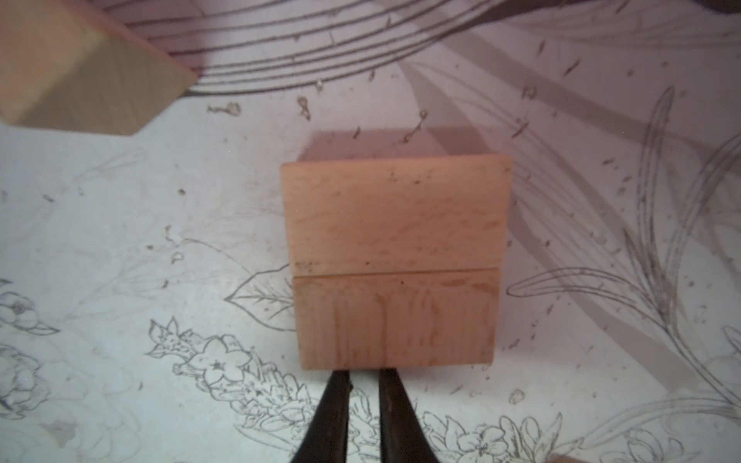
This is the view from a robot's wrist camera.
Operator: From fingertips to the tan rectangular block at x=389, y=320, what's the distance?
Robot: Around 0.032m to the tan rectangular block at x=389, y=320.
